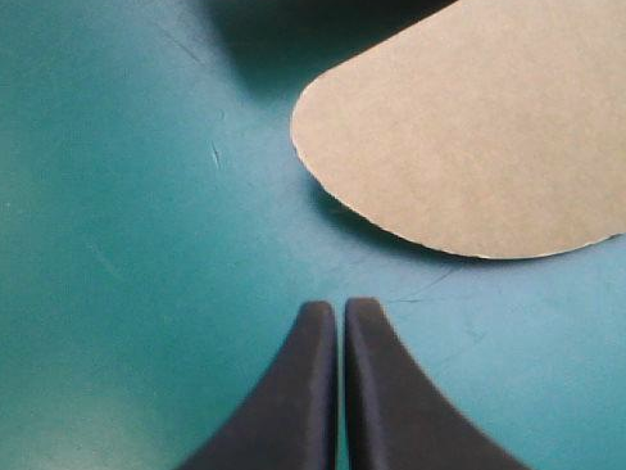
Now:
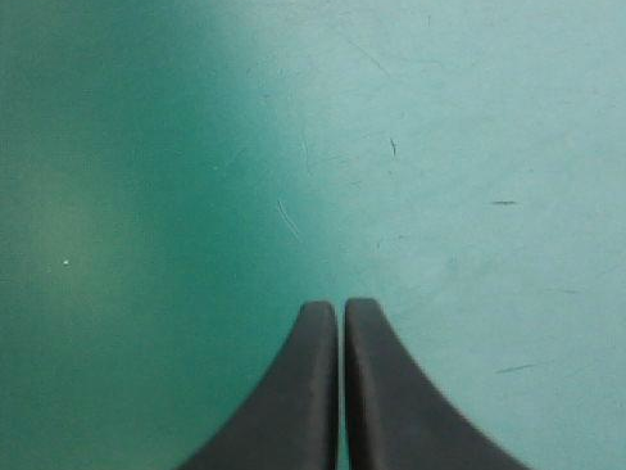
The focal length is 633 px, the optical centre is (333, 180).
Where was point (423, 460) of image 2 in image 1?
on the gripper
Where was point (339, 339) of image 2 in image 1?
on the gripper
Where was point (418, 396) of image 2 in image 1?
on the gripper
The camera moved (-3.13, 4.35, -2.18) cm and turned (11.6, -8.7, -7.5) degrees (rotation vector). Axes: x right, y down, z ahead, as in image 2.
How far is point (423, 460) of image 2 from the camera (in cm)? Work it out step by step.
In image 1: it moves with the camera, so can't triangulate
Estimated depth ≈ 6.8 cm
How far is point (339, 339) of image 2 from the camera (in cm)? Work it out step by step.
In image 1: it moves with the camera, so can't triangulate
Estimated depth ≈ 10.5 cm
